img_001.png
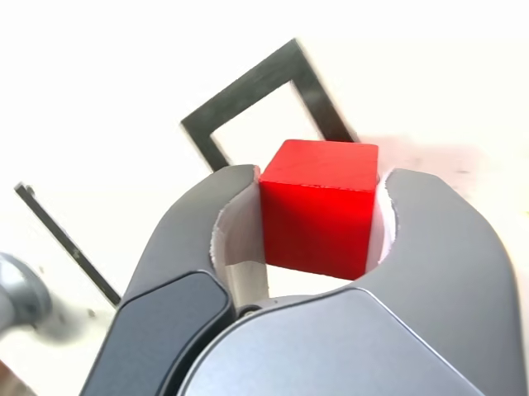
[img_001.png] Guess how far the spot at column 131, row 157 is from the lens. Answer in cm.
24.5 cm.
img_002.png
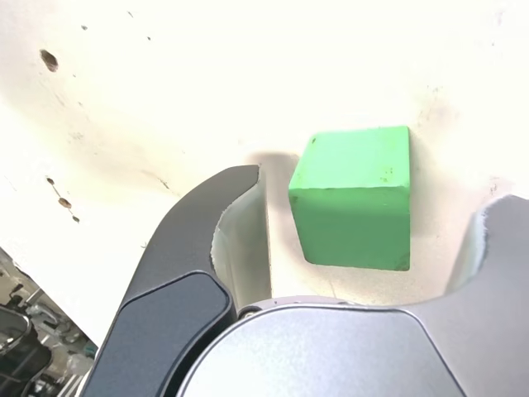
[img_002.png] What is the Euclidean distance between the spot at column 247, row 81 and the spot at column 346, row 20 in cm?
4.5 cm.
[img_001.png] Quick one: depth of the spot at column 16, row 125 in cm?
26.3 cm.
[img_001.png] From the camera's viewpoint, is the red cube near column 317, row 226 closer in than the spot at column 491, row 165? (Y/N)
Y.
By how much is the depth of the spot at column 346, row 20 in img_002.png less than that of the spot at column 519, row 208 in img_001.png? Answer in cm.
7.4 cm.
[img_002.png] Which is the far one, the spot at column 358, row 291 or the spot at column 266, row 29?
The spot at column 358, row 291.
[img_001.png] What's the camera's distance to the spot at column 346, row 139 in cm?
19.5 cm.
